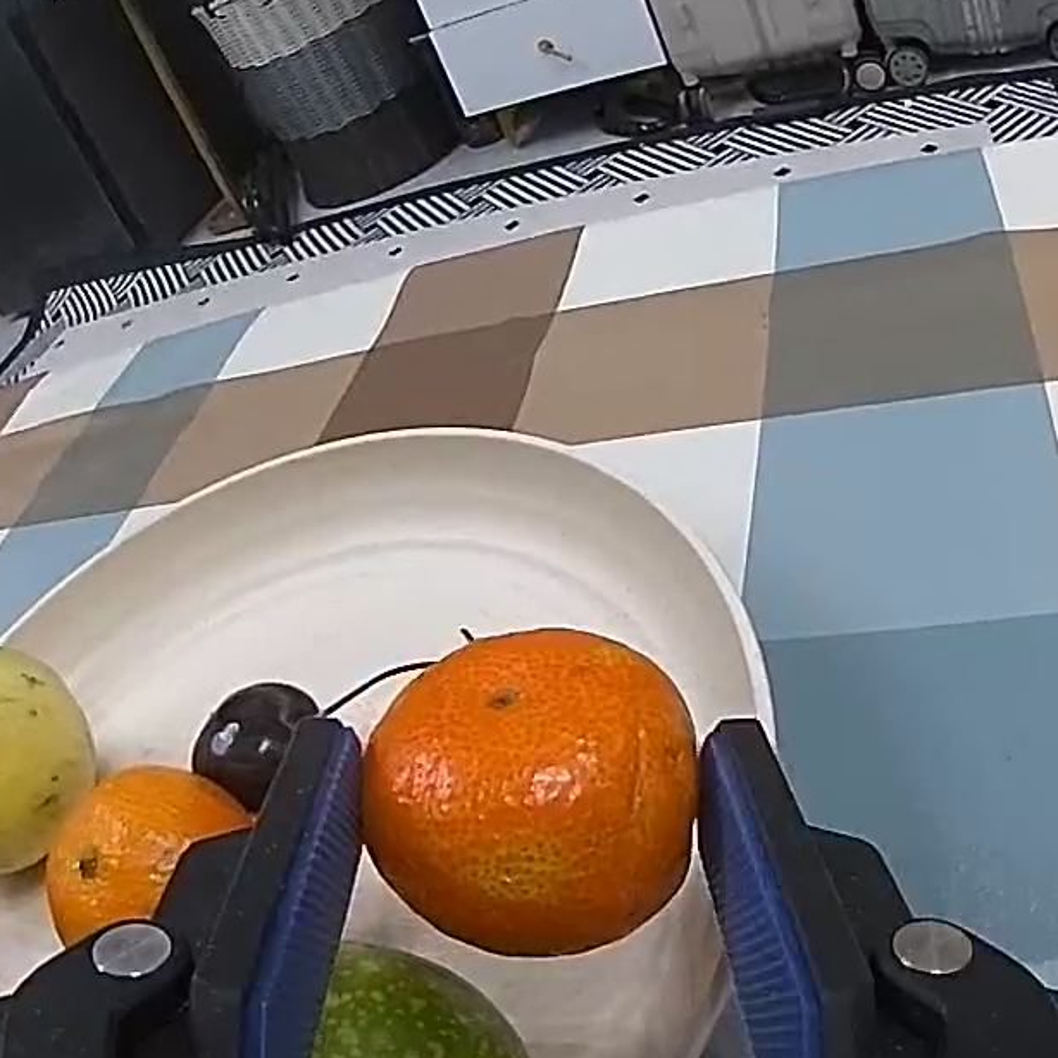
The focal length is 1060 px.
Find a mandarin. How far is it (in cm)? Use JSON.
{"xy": [526, 786], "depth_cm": 10.7}
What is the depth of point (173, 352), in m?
0.40
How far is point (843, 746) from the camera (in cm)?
16.7
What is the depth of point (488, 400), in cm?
28.7
